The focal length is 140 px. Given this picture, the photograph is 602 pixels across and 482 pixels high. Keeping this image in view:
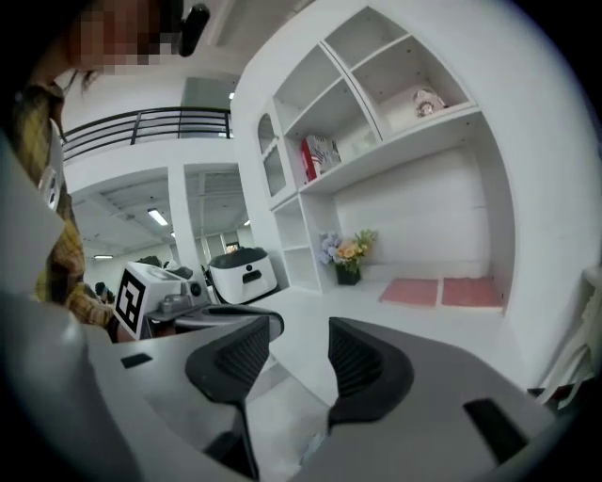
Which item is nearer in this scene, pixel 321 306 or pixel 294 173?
pixel 321 306

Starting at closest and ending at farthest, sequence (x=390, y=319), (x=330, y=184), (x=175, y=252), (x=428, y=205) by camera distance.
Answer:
(x=390, y=319) < (x=428, y=205) < (x=330, y=184) < (x=175, y=252)

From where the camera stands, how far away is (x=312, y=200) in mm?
679

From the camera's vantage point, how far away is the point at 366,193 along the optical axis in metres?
0.63

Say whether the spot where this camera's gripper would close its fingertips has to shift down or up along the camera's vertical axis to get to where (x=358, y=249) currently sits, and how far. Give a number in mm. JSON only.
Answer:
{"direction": "up", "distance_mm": 35}

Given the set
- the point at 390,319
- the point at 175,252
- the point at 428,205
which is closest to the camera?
the point at 390,319

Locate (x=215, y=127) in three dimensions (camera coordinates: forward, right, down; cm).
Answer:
(178.6, -143.6, -198.8)

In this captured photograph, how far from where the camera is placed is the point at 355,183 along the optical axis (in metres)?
0.66

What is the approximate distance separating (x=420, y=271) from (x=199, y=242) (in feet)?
17.70

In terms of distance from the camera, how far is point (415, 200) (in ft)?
1.55

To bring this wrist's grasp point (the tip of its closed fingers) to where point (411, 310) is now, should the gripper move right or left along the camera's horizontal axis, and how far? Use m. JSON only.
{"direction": "right", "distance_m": 0.361}

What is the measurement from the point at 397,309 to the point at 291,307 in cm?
44.0

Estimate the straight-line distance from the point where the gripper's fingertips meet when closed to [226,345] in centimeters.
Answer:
5.6

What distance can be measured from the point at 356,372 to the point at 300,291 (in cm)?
75.0

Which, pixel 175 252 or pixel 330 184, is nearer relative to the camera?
pixel 330 184

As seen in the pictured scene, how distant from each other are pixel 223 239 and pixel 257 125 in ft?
14.28

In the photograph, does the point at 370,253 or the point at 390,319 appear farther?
the point at 370,253

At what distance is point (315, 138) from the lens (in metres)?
0.60

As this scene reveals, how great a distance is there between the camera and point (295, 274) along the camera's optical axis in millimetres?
887

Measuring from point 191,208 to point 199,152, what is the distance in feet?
6.38

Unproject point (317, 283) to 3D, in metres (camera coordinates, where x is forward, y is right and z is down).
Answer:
(0.794, 0.097, 0.226)

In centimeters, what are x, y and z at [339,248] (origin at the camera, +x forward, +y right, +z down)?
(58.1, 16.2, 1.5)

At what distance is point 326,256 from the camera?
64.0 centimetres

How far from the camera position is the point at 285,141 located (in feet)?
2.03

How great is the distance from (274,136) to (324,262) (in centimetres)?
74.9

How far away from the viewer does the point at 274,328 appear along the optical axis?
0.13m

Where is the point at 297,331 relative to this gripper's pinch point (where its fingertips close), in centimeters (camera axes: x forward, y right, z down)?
(32.9, -0.2, 24.2)
